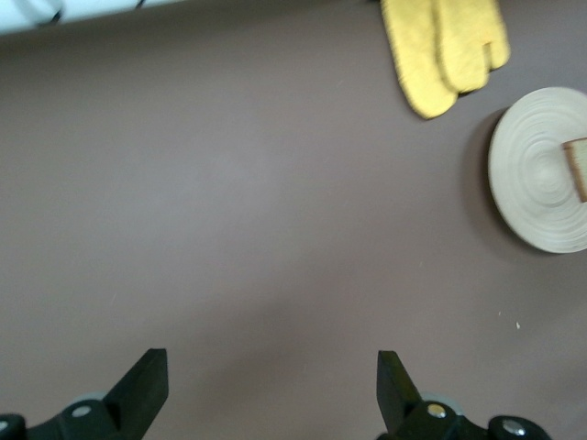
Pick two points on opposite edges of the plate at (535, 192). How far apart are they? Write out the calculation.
Physical size: about 27.3 cm
Edge pixels: (537, 91), (537, 247)
Size in the image = 247 - 91 = 156 px
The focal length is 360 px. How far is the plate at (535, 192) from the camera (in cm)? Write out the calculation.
Distance from the camera = focal length * physical size / size in the image = 360 * 27.3 / 156 = 63.0 cm
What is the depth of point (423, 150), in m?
0.603
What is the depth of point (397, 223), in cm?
58.9
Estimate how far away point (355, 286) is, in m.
0.570
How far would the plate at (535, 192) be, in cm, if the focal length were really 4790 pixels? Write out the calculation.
Distance from the camera = focal length * physical size / size in the image = 4790 * 27.3 / 156 = 838.2 cm
